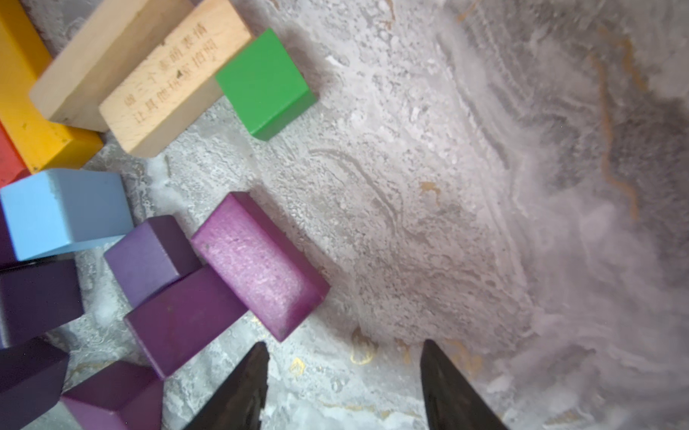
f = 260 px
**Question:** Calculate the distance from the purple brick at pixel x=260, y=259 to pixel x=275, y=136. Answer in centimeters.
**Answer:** 5.3 cm.

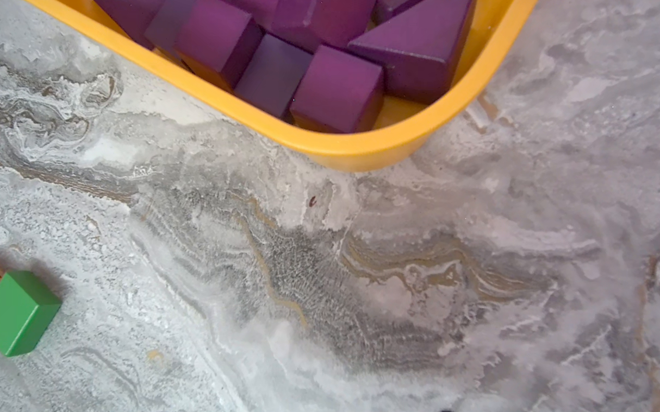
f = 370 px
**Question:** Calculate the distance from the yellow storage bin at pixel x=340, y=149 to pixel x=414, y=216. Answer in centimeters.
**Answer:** 7.2 cm.

